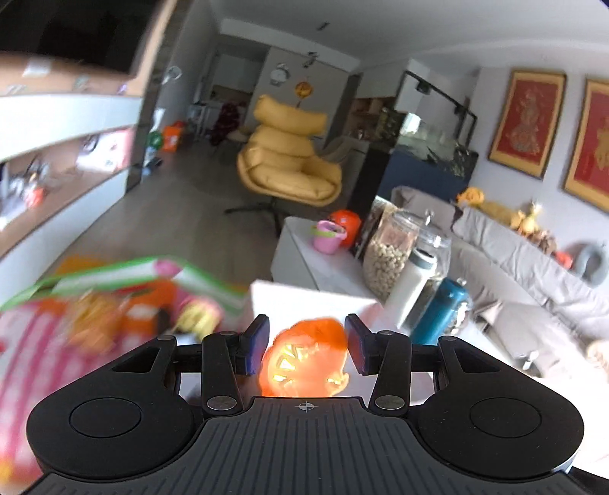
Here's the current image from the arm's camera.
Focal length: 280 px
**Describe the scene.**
A black gripper is in the foreground of a living room, with a bright orange object visible between its jaws. Bottles and clear jars stand to the right near a covered sofa, and a pink striped item lies on the left. Farther back are a swivel armchair, a wall-mounted screen and framed red pictures.

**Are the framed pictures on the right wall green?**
No, the framed pictures on the right wall are red with gold designs.

**Depth to the yellow armchair at (289,160), please. Round it.**
Depth: 2.2 meters.

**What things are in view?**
In view are a black gripper, an orange object, bottles, clear jars, a pink container, an armchair, a sofa, framed pictures and a screen.

